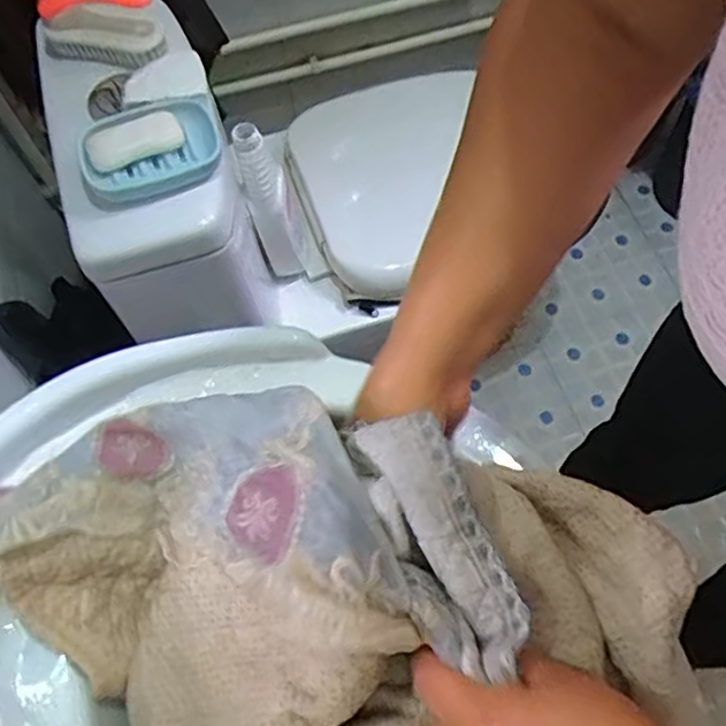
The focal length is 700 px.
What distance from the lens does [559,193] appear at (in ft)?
1.128

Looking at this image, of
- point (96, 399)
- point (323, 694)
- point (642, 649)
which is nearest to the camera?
point (323, 694)

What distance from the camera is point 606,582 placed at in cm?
36.0

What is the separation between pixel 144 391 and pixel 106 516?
8.9 centimetres

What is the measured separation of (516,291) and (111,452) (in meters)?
0.265

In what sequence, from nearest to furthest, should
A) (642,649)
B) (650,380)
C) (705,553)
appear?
(642,649), (650,380), (705,553)

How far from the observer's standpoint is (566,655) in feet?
1.134

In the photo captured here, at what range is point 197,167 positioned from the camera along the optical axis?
64.5cm

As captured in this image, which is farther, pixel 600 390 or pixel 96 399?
pixel 600 390

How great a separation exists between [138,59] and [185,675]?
1.947 feet

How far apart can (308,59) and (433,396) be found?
3.828ft

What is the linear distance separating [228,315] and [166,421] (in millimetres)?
451

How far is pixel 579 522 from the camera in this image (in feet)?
1.251

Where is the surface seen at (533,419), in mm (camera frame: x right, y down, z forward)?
(313, 103, 1282)

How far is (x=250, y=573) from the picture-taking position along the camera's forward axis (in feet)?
1.124

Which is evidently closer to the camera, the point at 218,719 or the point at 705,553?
the point at 218,719

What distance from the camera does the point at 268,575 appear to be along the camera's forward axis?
12.82 inches

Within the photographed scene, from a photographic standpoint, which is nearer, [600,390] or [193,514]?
[193,514]

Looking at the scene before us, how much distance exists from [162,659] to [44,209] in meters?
0.805

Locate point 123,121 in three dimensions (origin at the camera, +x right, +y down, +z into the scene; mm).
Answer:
(-220, -222, 645)

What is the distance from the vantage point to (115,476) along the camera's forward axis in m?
0.423

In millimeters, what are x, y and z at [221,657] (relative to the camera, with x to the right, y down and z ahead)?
(-72, 150, 358)

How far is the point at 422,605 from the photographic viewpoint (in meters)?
0.317
